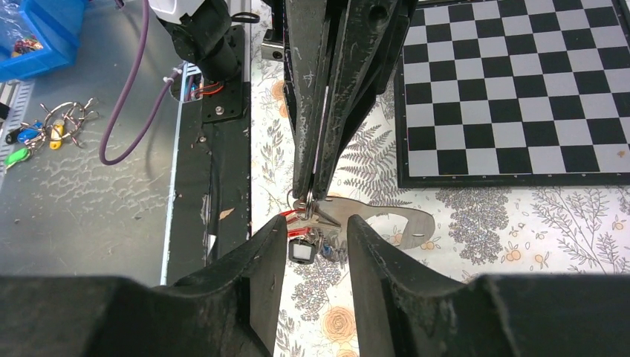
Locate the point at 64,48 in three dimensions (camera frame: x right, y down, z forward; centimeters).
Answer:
(-49.5, -26.0, 62.0)

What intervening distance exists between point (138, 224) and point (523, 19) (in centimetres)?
64.4

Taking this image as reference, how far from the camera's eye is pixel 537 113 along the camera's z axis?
408 millimetres

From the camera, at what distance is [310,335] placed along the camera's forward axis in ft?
1.258

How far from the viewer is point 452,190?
0.414 meters

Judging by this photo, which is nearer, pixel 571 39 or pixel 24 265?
pixel 571 39

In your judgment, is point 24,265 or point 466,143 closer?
point 466,143

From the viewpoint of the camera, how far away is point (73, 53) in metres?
0.644

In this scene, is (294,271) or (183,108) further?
(183,108)

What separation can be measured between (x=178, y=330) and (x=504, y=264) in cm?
41.1

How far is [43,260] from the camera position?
0.491 m

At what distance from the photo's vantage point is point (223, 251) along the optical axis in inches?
17.38

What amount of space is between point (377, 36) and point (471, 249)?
331mm

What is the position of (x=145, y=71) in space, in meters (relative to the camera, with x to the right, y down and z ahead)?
(-0.325, -0.208, 0.600)

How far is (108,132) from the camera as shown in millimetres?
410

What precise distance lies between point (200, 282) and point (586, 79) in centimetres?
52.9

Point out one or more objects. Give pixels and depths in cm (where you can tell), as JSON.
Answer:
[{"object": "thin wire keyring", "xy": [290, 198]}, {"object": "chessboard", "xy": [520, 74], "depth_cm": 43.1}]

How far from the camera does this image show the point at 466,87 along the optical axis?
0.440 m
